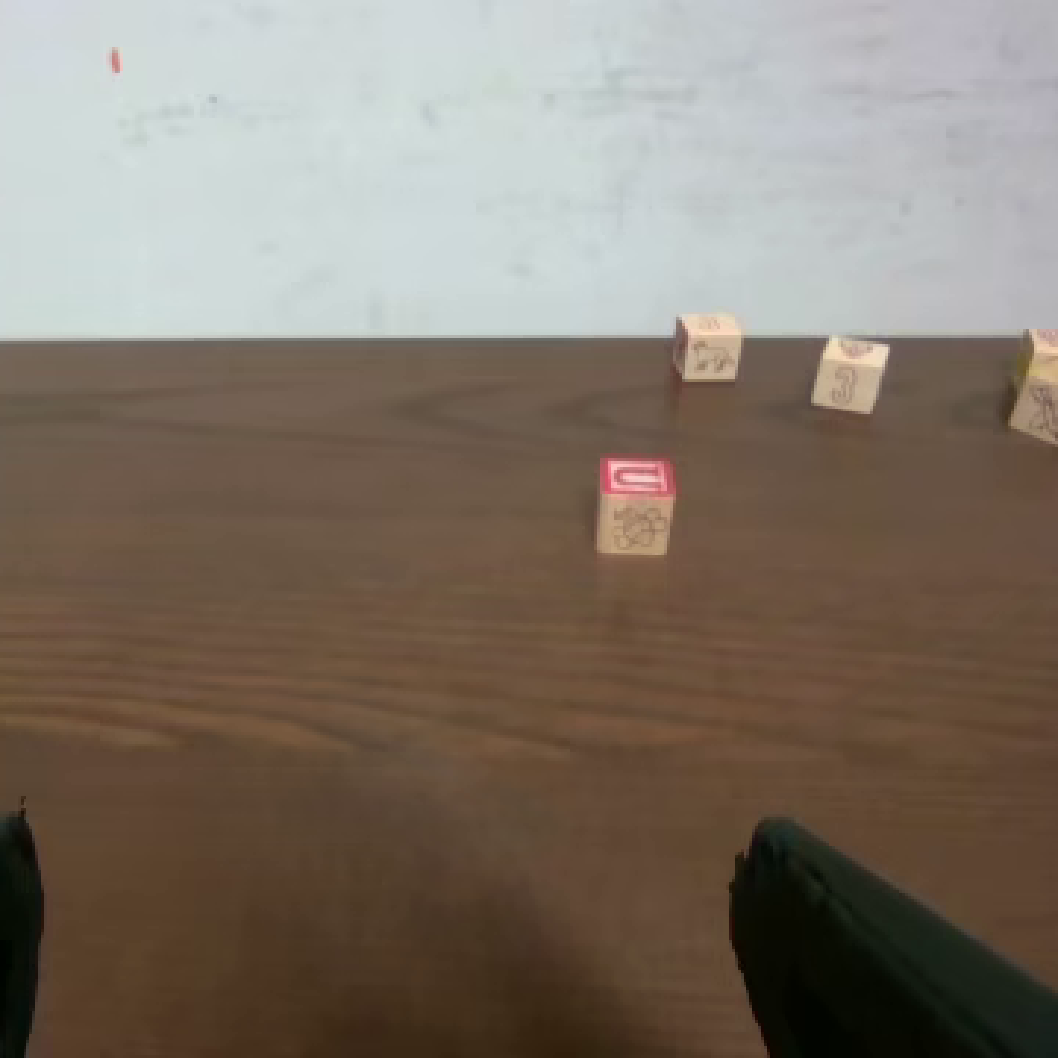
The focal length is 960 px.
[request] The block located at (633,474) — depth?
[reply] About 40.0 centimetres
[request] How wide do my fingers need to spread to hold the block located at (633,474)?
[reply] About 3.0 centimetres
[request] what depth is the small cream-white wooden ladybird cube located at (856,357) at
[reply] About 48.8 centimetres
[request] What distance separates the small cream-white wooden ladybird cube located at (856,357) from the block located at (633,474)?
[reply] About 17.7 centimetres
